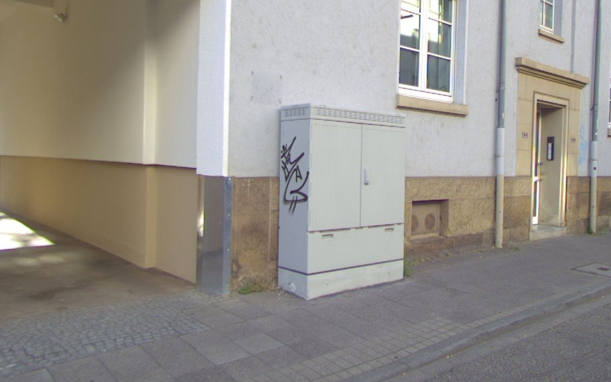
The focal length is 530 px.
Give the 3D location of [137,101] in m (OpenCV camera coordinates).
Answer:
(-1.98, -1.04, 6.48)

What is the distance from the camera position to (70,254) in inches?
284

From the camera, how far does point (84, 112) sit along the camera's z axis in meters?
8.14

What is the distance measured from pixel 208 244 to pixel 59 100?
5.27m

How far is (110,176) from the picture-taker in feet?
24.7

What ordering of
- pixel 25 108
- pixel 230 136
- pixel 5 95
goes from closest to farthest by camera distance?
pixel 230 136, pixel 25 108, pixel 5 95

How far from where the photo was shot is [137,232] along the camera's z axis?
22.2ft

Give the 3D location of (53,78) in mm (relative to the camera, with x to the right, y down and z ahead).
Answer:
(-4246, -1846, 9363)

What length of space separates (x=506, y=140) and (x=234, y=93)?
4.84 meters

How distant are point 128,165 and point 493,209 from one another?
532 cm

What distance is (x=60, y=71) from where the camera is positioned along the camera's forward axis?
29.8 ft

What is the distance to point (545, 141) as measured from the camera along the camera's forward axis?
9.85m

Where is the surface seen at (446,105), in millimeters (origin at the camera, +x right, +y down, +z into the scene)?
(1967, -1143, 7149)

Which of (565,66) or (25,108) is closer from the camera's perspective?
(565,66)

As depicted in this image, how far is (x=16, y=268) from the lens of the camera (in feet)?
20.9

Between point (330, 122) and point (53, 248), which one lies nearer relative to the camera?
point (330, 122)

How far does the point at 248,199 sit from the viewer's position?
5.34m

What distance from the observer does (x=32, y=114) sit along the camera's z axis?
34.6ft

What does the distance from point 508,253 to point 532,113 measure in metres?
2.63

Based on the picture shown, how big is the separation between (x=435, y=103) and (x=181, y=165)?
3.38m

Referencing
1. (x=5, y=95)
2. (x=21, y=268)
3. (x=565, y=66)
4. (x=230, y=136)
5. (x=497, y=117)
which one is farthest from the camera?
(x=5, y=95)

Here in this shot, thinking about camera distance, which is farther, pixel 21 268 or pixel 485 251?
pixel 485 251

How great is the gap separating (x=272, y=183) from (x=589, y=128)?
7.71 metres
